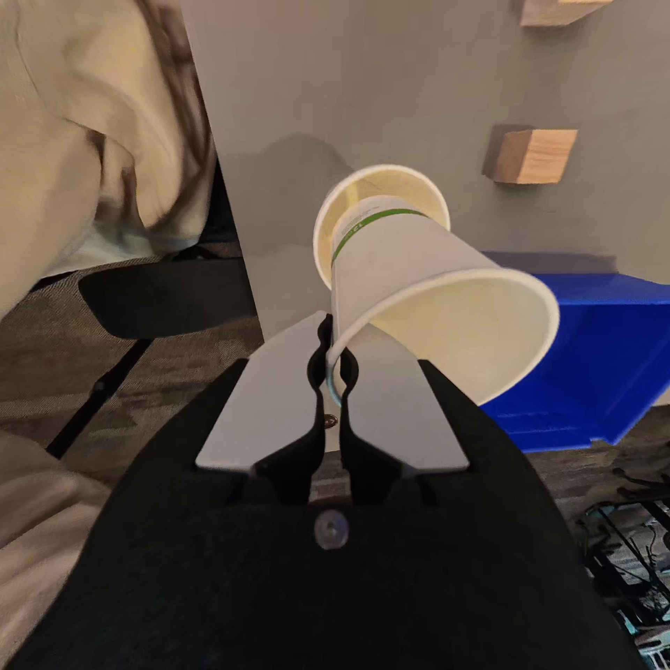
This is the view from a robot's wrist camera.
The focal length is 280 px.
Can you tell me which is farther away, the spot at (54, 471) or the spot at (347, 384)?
Of the spot at (54, 471) and the spot at (347, 384), the one sitting further away is the spot at (54, 471).

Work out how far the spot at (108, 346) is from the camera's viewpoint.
Relative to the camera, the spot at (108, 346) sits at a depth of 115.6 centimetres.

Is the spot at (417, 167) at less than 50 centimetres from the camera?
yes

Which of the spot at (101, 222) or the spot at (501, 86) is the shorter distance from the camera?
Looking at the spot at (101, 222) and the spot at (501, 86), the camera sits closer to the spot at (501, 86).

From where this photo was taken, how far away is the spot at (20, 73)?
The range from the camera to the spot at (20, 73) is 21.5 centimetres.

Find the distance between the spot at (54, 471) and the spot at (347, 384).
A straight line from the spot at (54, 471) to the spot at (347, 384) would be 33.1 centimetres long.

